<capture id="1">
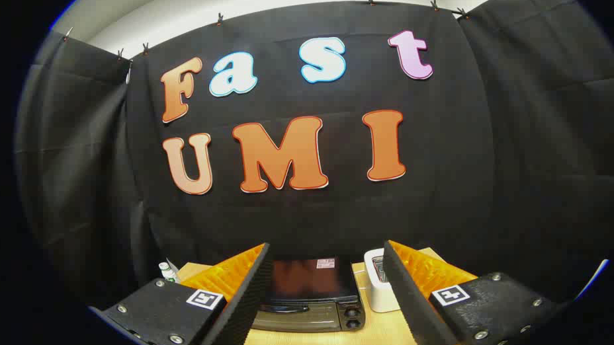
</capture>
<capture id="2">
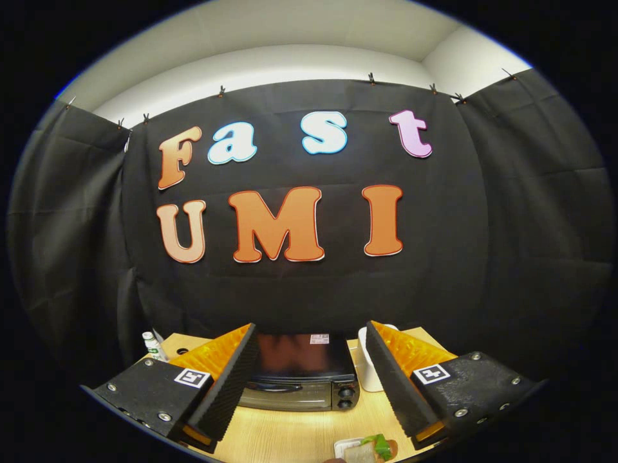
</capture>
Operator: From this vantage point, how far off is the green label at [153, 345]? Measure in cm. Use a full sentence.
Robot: The scene depth at the green label at [153, 345] is 38.9 cm.
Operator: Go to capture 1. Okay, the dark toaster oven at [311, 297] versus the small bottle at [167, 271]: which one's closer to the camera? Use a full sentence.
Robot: Checking the dark toaster oven at [311, 297] against the small bottle at [167, 271], the one with less depth is the dark toaster oven.
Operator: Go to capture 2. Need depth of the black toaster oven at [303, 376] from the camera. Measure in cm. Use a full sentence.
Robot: The black toaster oven at [303, 376] lies at roughly 31.0 cm from the camera.
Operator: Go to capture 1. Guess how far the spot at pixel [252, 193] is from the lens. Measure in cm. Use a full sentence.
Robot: The spot at pixel [252, 193] lies at roughly 83.7 cm from the camera.
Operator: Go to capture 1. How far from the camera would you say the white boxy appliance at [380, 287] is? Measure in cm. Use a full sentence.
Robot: Seen from the camera, the white boxy appliance at [380, 287] lies at a depth of 42.0 cm.
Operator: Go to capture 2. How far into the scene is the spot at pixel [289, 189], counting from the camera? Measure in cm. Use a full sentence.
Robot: The distance from the camera to the spot at pixel [289, 189] is 76.7 cm.
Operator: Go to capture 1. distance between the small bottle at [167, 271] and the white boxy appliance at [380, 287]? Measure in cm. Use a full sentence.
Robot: The actual distance between the small bottle at [167, 271] and the white boxy appliance at [380, 287] is close to 61.1 cm.
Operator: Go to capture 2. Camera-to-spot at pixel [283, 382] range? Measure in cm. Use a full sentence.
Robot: Looking through the camera, the spot at pixel [283, 382] is about 29.0 cm away.
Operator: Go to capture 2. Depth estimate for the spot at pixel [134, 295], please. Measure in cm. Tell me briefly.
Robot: The depth of the spot at pixel [134, 295] is 74.8 cm.
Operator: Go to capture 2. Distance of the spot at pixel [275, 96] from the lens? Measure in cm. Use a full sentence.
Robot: In camera coordinates, the spot at pixel [275, 96] has a depth of 77.9 cm.
